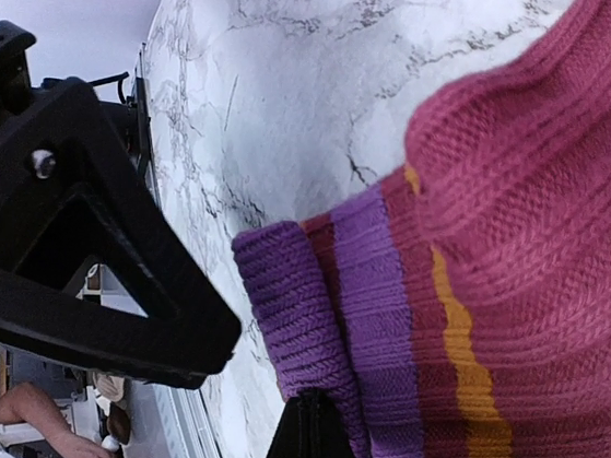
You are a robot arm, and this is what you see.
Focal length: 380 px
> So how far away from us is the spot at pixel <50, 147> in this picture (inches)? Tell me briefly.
2.9 inches or so.
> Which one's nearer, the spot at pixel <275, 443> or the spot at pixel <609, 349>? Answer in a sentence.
The spot at pixel <609, 349> is closer to the camera.
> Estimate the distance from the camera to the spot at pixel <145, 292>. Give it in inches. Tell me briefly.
About 3.5 inches from the camera.
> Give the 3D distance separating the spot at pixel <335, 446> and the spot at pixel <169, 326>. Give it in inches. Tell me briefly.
Around 1.7 inches, point to point.
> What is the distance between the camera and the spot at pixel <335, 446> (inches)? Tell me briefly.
2.7 inches from the camera.
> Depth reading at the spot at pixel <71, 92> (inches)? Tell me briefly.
3.0 inches or so.
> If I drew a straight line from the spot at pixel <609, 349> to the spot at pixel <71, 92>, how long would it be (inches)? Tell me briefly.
About 4.7 inches apart.
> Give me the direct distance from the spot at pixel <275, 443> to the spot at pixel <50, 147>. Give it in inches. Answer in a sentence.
I get 3.3 inches.
